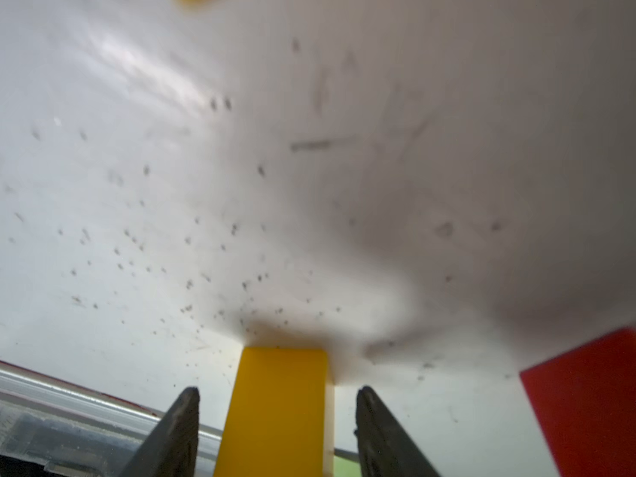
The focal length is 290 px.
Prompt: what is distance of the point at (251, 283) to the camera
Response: Somewhere near 81 mm.

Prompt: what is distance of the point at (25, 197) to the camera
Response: Somewhere near 62 mm.

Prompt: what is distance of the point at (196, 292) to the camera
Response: Somewhere near 86 mm.

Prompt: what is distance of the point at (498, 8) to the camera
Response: Somewhere near 40 mm.

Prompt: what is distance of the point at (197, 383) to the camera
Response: Somewhere near 139 mm.

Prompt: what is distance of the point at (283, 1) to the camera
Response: Somewhere near 39 mm.

